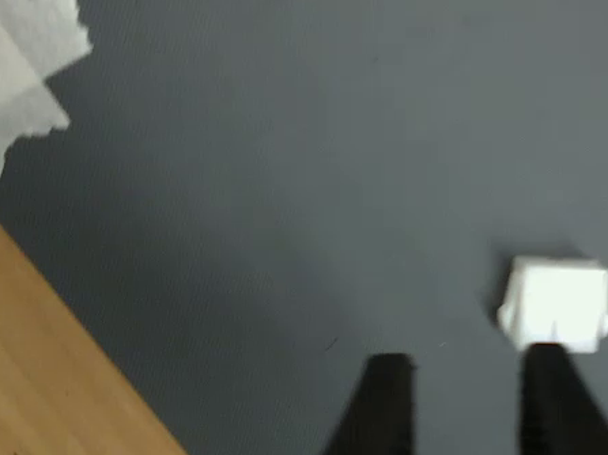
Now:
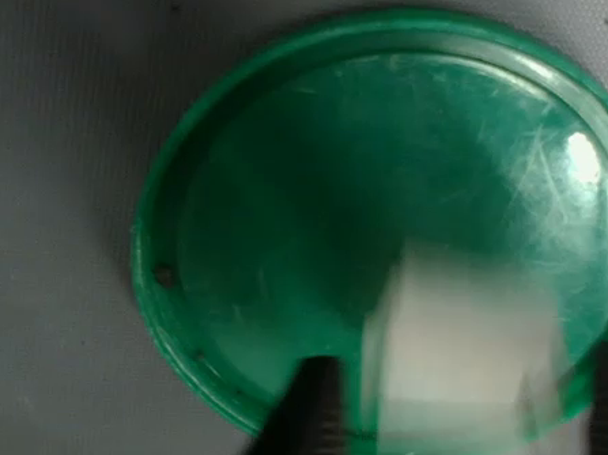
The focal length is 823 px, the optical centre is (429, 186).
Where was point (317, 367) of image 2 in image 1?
on the gripper
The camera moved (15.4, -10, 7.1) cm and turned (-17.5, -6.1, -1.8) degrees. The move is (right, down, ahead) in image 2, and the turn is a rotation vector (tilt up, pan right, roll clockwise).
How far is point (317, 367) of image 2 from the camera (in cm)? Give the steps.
Same point in image 1: it moves with the camera, so can't triangulate
Depth by eye ≈ 10.7 cm
